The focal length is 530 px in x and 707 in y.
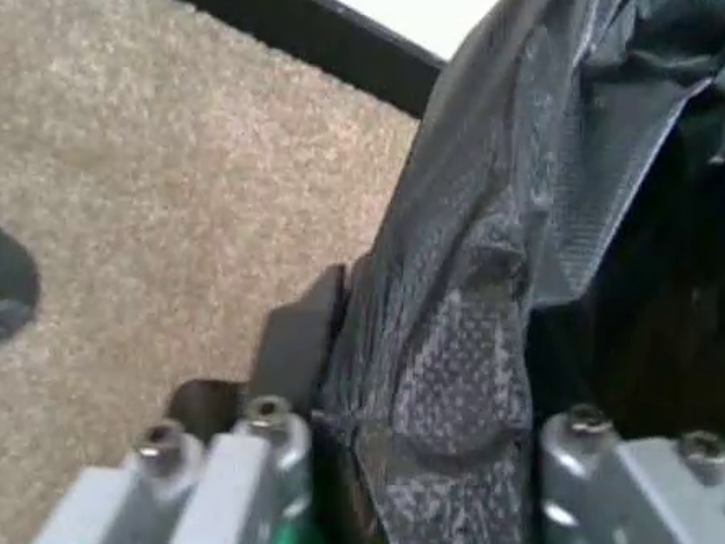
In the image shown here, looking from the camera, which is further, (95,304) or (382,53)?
(382,53)

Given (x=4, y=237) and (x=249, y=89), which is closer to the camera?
(x=4, y=237)

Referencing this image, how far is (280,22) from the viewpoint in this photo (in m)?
0.451

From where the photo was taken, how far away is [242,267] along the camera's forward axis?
1.276ft

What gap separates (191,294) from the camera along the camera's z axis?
14.36 inches

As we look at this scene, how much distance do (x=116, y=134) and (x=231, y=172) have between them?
8.2cm

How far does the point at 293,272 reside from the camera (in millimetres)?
407

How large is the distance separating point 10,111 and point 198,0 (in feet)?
0.520

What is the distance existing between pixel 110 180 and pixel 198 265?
0.073m

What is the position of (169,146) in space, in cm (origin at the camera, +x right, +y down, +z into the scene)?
(-14.2, -6.9, 39.2)

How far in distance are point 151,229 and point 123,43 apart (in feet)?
0.385

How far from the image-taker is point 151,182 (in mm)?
377

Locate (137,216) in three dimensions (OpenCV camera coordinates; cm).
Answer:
(-15.4, -2.8, 36.4)

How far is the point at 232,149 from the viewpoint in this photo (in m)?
0.416

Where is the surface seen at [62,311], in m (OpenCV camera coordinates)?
(-0.185, 0.018, 0.324)

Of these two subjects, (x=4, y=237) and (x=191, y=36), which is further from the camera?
(x=191, y=36)

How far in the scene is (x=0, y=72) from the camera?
353mm

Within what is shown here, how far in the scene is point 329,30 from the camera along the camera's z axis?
457 millimetres

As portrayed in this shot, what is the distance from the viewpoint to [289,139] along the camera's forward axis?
0.444 m

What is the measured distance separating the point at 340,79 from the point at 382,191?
0.088 metres
